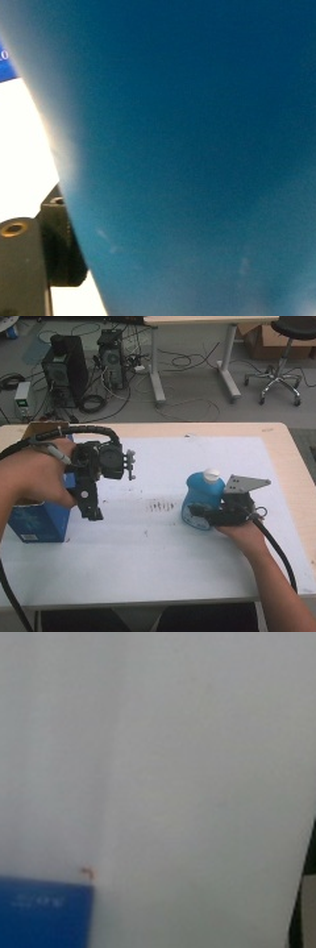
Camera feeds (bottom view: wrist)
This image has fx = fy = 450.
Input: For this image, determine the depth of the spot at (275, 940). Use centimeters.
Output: It's 34.1 centimeters away.
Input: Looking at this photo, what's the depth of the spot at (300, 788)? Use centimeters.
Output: 30.9 centimeters or so.
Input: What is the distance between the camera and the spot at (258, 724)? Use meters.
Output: 0.295 meters or so.
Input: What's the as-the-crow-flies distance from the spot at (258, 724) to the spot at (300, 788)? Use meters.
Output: About 0.051 meters apart.
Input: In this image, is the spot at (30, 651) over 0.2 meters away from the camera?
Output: Yes
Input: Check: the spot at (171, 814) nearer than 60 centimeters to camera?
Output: Yes
